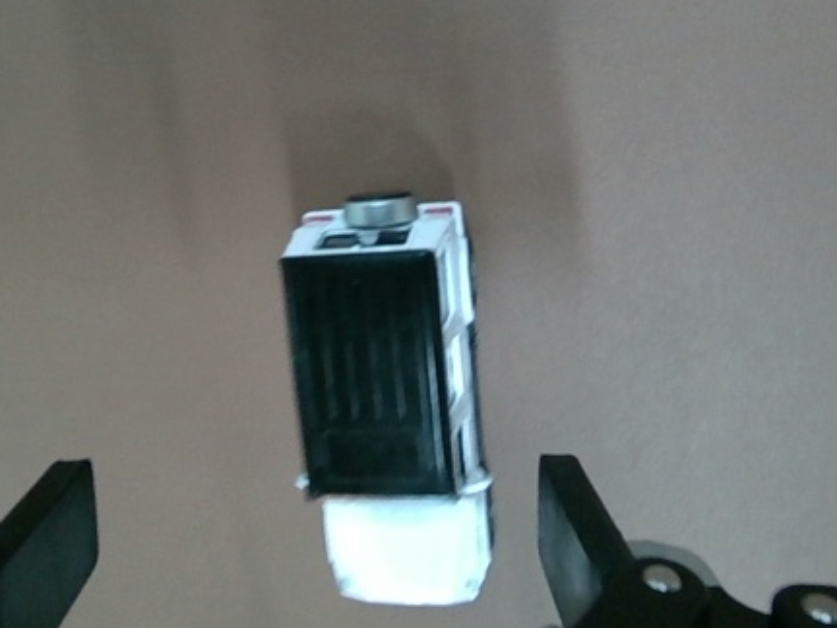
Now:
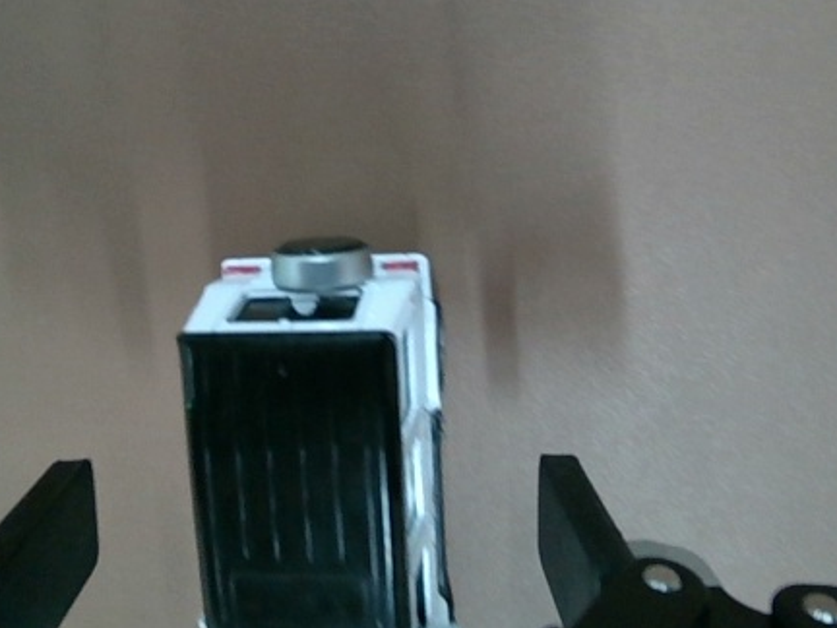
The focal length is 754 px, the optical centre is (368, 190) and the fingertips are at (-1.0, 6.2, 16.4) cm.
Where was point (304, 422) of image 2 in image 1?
[372, 317]
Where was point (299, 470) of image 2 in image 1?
[369, 352]
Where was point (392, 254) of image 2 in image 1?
[432, 203]
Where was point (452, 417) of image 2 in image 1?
[483, 330]
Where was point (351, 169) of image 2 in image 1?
[399, 139]
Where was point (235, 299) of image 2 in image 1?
[317, 236]
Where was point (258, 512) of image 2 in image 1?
[340, 385]
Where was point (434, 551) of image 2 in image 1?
[472, 424]
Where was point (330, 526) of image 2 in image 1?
[392, 393]
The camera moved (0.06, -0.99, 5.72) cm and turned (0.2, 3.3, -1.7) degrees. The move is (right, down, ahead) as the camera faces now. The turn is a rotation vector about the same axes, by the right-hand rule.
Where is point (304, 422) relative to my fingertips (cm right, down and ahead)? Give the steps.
Same point in image 1: (372, 317)
Lens distortion: small
Without the rotation = (372, 317) rotated by (-0.2, -3.3, 1.7) degrees = (325, 319)
Parallax in y = 319 - 422 = -103 px
Pixels from centre = 319 - 190 = 129 px
Depth = (focal length × move down - pixels from centre × move ahead) / parallax = (754 × (-0.99) - 129 × 5.72) / (-103) = (-746.46 - 737.88) / (-103) = -1484.34 / (-103) = 14.4 cm
Right of the camera = (x - centre x) × depth / focal length = (304 - 368) × 14.4 / 754 = -1.2 cm
Down from the camera = (y - centre y) × depth / focal length = (422 - 190) × 14.4 / 754 = 4.4 cm
From the fingertips = (right, down, depth) - fingertips = (-1.2, 4.4, 14.4) - (-1.0, 6.2, 16.4) = (-0.2, -1.8, -2.0) cm
Between the fingers? no
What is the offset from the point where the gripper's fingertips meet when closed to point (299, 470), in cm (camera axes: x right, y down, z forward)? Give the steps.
Same point in image 1: (369, 352)
Lens distortion: small
Without the rotation = (369, 352) rotated by (-0.2, -3.3, 1.7) degrees = (321, 354)
Parallax in y = 354 - 470 = -116 px
Pixels from centre = 354 - 190 = 164 px
Depth = (focal length × move down - pixels from centre × move ahead) / parallax = (754 × (-0.99) - 164 × 5.72) / (-116) = (-746.46 - 938.08) / (-116) = -1684.54 / (-116) = 14.5 cm
Right of the camera = (x - centre x) × depth / focal length = (299 - 368) × 14.5 / 754 = -1.3 cm
Down from the camera = (y - centre y) × depth / focal length = (470 - 190) × 14.5 / 754 = 5.4 cm
From the fingertips = (right, down, depth) - fingertips = (-1.3, 5.4, 14.5) - (-1.0, 6.2, 16.4) = (-0.3, -0.8, -1.9) cm
Between the fingers? yes
